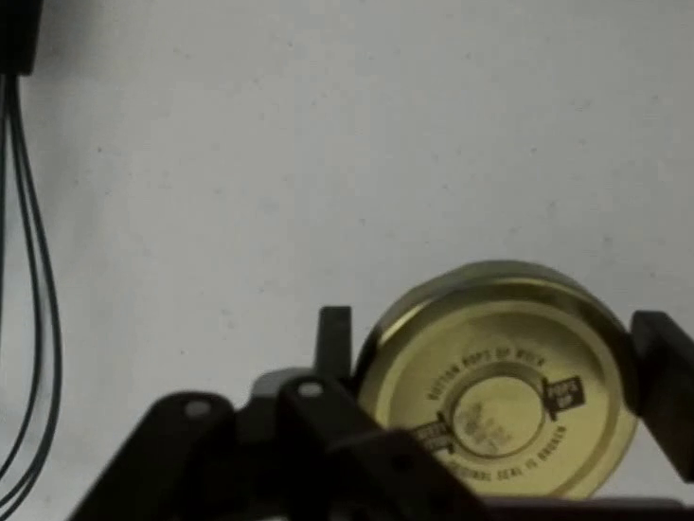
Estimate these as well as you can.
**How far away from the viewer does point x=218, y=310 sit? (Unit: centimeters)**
22.7 cm

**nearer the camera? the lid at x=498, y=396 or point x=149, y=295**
the lid at x=498, y=396

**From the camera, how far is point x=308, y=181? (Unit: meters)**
0.220 m

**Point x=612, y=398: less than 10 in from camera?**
yes

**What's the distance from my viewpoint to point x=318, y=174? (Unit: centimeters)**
21.9 cm

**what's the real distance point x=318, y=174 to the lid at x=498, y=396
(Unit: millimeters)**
96 mm

